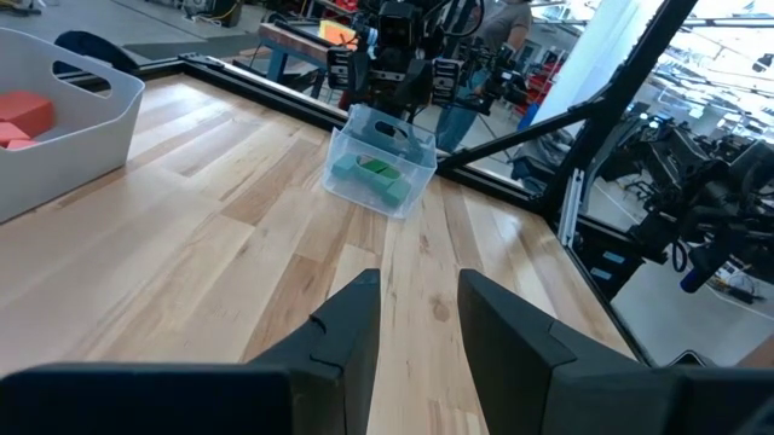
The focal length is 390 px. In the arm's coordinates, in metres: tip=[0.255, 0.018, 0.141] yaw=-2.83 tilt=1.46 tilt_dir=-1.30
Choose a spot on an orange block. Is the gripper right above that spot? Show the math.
Orange block: pixel (26, 108)
Where the gripper would land: below the picture
Offset right in the picture: about -0.315 m
Offset up in the picture: about 0.266 m
Picture right, in the arm's axes = (cos(yaw), sin(yaw)) = (cos(-2.83), sin(-2.83)) = (-0.952, -0.307)
Picture up, in the arm's axes = (-sin(yaw), cos(yaw)) = (0.307, -0.952)
Move = offset right * picture right + offset up * picture up = -0.315 * (-0.952, -0.307) + 0.266 * (0.307, -0.952) = (0.382, -0.157) m
Target = tip + move = (0.255, 0.018) + (0.382, -0.157) = (0.637, -0.139) m
Distance to move = sqrt(0.382^2 + (-0.157)^2) = 0.413 m
Lined up (within 0.02 m)? 0.413 >= 0.02, so no
